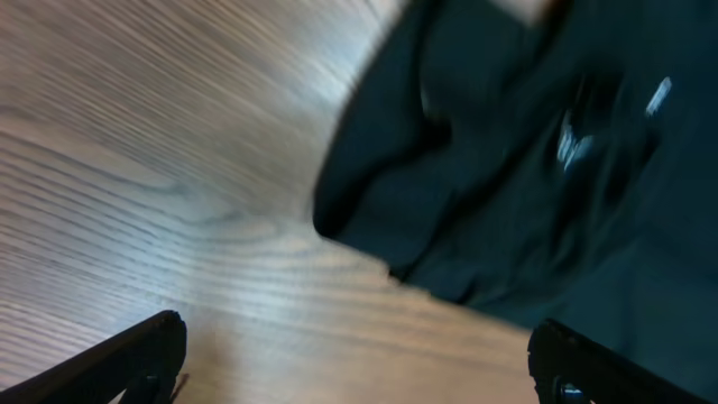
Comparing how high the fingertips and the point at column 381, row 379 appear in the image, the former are higher.
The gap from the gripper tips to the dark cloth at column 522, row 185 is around 192 millimeters.
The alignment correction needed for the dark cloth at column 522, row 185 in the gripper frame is 109 millimeters right and 25 millimeters down.
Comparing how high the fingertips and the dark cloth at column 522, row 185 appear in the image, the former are lower.
